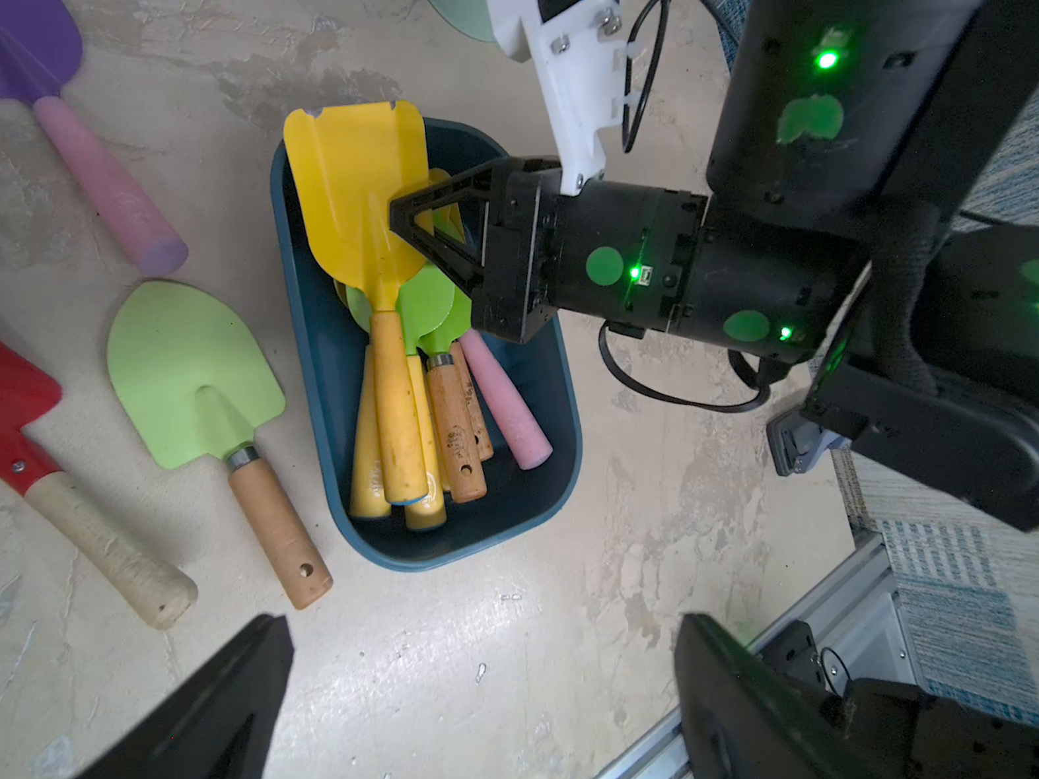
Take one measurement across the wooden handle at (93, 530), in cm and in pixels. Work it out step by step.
True size ≈ 8.9 cm
Endpoints: (39, 479), (182, 614)
Size in the image = √((182 - 39)² + (614 - 479)²) = 197 px
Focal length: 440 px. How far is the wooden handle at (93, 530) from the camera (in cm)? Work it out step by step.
Depth = focal length × true size / size in the image = 440 × 8.9 / 197 = 19.9 cm
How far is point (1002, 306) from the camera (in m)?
0.117
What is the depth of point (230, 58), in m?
0.285
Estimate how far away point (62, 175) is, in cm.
23.7
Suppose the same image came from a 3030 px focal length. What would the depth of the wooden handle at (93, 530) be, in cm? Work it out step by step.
Depth = focal length × true size / size in the image = 3030 × 8.9 / 197 = 136.9 cm
